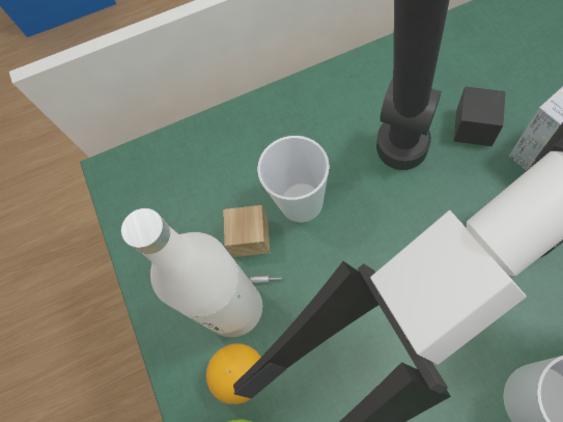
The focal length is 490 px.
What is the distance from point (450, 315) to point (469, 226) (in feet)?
0.166

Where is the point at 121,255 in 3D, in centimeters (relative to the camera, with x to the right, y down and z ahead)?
(-21.7, 6.2, 69.2)

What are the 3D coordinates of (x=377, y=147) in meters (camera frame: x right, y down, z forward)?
(0.137, -0.089, 0.685)

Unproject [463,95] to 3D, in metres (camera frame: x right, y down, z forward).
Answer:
(0.250, -0.158, 0.657)

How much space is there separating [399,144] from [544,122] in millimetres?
180

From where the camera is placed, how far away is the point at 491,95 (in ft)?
2.136

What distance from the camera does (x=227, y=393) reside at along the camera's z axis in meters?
0.549

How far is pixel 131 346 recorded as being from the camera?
1271 millimetres

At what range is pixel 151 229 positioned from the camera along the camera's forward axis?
36.6cm

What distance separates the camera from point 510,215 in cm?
24.6

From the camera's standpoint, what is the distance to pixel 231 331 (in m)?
0.588

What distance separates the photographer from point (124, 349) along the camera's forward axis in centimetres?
127.0

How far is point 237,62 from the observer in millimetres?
801

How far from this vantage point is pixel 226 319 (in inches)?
20.97
